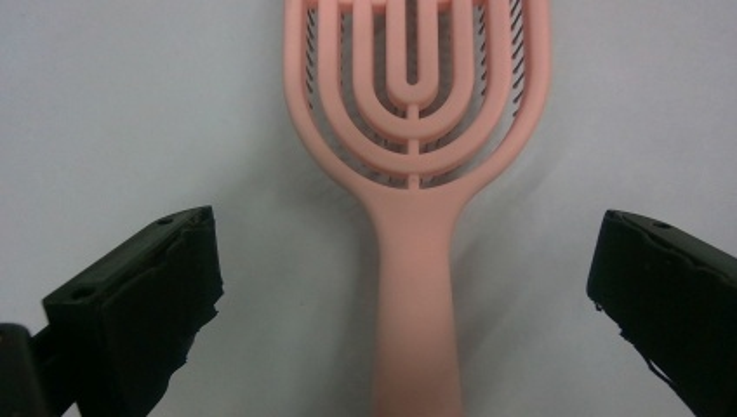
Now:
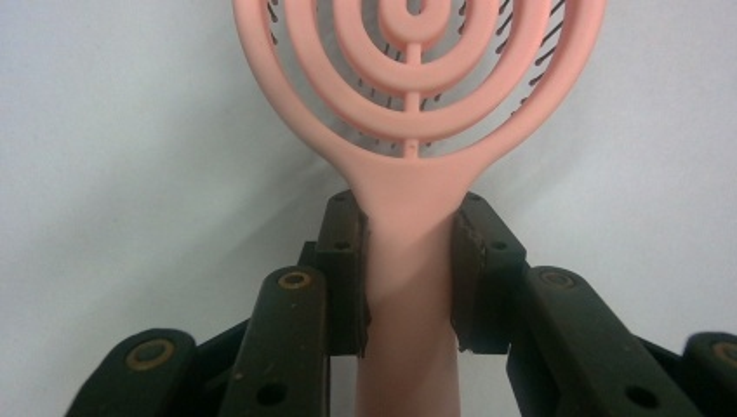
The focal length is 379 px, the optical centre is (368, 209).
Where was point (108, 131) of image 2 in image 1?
[123, 154]
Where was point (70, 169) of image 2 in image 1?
[93, 192]
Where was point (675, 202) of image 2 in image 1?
[668, 150]
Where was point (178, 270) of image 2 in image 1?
hidden
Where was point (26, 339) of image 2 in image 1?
hidden
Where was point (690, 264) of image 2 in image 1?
[696, 210]
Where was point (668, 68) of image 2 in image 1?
[639, 22]
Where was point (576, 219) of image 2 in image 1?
[567, 180]
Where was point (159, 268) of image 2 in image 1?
hidden
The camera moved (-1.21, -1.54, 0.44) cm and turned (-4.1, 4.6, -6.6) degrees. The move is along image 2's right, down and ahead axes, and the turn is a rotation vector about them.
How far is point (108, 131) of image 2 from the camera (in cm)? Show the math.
In image 1: (123, 154)
Lens distortion: small
With the camera's turn undone = (123, 154) rotated by (4.1, -4.6, 6.6) degrees = (83, 90)
Disparity in y = 90 - 131 = -41 px
Pixels from centre = 90 - 209 = -119 px
Depth = (focal length × move down - pixels from centre × move ahead) / disparity = (379 × (-1.54) - (-119) × 0.44) / (-41) = (-583.66 - (-52.36)) / (-41) = -531.3 / (-41) = 13.0 cm
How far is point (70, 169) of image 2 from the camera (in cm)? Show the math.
In image 1: (93, 192)
Lens distortion: small
With the camera's turn undone = (93, 192) rotated by (4.1, -4.6, 6.6) degrees = (47, 127)
Disparity in y = 127 - 169 = -42 px
Pixels from centre = 127 - 209 = -82 px
Depth = (focal length × move down - pixels from centre × move ahead) / disparity = (379 × (-1.54) - (-82) × 0.44) / (-42) = (-583.66 - (-36.08)) / (-42) = -547.58 / (-42) = 13.0 cm
